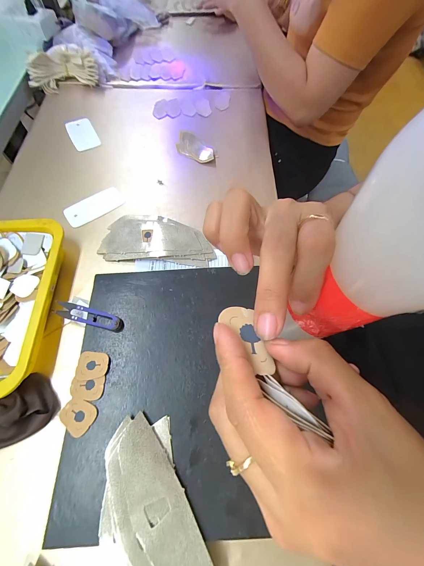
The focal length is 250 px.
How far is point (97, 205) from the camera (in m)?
0.448
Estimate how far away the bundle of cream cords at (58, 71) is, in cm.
58.7
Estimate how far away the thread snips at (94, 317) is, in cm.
33.2
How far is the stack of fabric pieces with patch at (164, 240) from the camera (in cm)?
40.8
